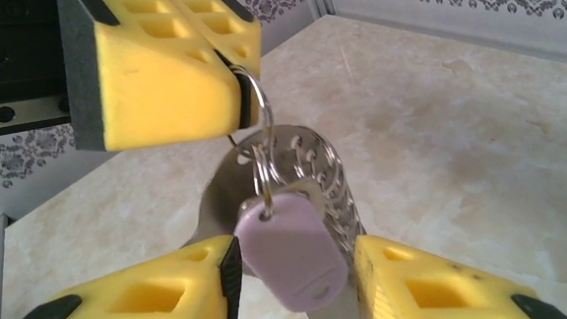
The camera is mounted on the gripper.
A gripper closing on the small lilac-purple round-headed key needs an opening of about 2.3 cm.
